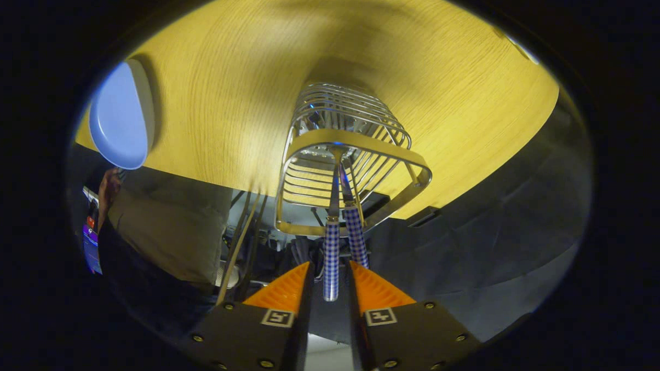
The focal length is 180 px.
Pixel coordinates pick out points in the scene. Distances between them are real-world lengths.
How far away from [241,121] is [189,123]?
7.9 centimetres

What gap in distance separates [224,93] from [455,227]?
0.708 metres

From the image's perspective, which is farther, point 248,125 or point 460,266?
point 460,266

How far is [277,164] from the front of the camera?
249 mm

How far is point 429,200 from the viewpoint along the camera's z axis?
1.199 feet

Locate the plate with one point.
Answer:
(120, 115)

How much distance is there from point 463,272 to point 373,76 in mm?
644

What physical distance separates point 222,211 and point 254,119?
0.361 meters

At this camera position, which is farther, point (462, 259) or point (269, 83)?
point (462, 259)

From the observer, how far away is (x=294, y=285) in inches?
3.86

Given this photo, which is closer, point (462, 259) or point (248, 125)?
point (248, 125)

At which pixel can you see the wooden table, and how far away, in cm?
(229, 99), 14.8 cm

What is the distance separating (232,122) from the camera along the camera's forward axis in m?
0.176

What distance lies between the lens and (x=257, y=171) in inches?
10.18

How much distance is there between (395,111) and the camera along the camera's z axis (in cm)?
17.5

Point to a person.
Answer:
(158, 230)

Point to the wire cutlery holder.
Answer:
[349,164]

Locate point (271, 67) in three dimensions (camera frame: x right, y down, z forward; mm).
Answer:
(-54, -126, 125)

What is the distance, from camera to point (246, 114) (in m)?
0.170

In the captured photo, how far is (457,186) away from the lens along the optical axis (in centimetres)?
31.6

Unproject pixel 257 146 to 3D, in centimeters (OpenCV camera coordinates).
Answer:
(-9.4, -5.8, 21.5)
